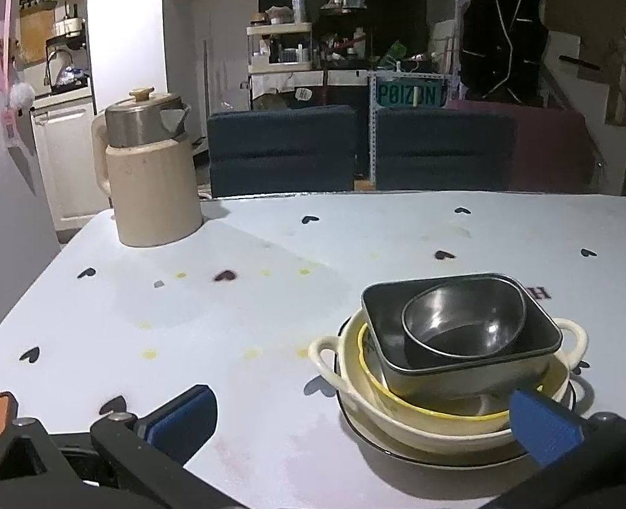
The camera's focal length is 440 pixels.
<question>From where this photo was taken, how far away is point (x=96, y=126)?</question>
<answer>Depth: 0.668 meters.</answer>
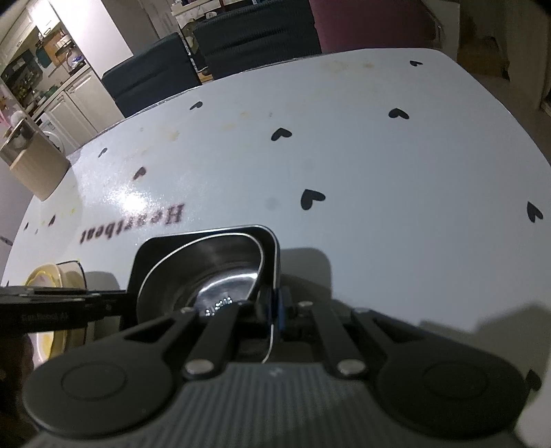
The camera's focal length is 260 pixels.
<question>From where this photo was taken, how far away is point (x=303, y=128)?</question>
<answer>Depth: 0.313 meters.</answer>
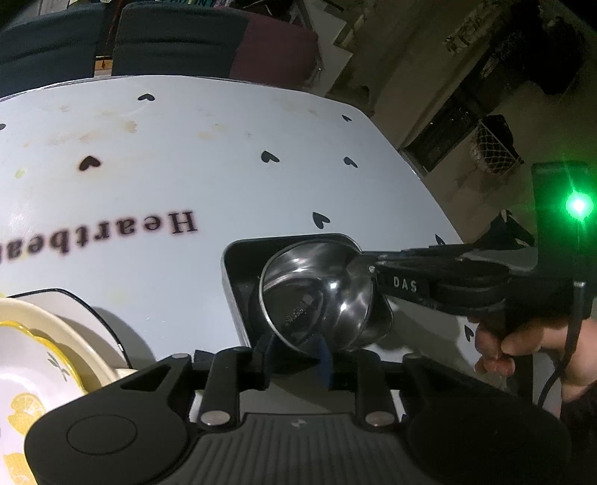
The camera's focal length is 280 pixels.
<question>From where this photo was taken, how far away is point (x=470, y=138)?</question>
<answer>Depth: 1.748 meters.</answer>
